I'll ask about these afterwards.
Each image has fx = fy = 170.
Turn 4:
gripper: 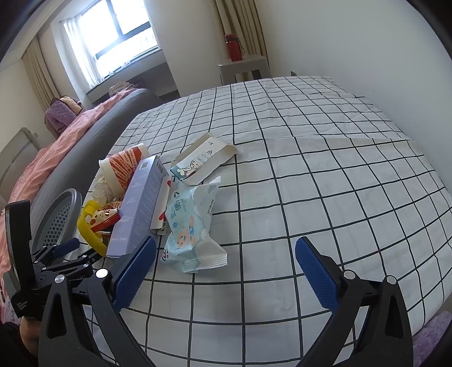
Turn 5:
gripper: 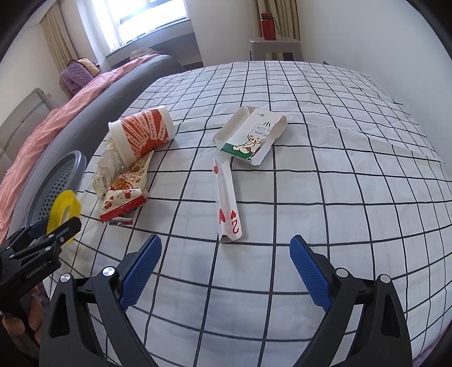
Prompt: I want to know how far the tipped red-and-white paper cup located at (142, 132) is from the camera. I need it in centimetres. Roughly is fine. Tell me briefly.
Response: Estimated at 19 centimetres.

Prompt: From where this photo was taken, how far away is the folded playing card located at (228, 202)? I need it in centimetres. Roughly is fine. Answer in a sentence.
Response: I'd estimate 15 centimetres.

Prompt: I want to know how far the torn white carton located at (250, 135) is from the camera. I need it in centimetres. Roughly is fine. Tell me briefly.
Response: 18 centimetres, roughly.

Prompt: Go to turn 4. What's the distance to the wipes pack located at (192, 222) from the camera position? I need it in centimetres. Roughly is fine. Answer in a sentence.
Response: The camera is 15 centimetres from the wipes pack located at (192, 222).

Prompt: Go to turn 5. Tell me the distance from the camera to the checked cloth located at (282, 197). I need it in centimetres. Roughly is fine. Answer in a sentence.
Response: It's 16 centimetres away.

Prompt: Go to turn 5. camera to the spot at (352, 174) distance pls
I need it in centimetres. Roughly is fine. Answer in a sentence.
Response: The depth is 15 centimetres.

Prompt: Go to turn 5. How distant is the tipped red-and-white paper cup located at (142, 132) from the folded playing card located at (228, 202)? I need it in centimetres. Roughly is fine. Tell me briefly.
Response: Looks like 14 centimetres.

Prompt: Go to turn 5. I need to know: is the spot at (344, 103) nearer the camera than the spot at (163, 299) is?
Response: No

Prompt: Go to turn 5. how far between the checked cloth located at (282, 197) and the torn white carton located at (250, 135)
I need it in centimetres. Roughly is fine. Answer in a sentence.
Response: It's about 7 centimetres.

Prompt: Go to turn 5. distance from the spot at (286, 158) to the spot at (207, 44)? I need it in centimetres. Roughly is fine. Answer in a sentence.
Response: It comes to 198 centimetres.

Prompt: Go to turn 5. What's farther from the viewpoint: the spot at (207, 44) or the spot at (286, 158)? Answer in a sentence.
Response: The spot at (207, 44) is further.

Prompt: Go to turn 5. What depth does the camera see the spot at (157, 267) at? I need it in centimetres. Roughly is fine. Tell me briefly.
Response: Roughly 14 centimetres.

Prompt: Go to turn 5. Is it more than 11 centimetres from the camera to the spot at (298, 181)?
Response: Yes

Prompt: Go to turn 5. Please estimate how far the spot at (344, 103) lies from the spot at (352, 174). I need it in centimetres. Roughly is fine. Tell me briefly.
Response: ~18 centimetres

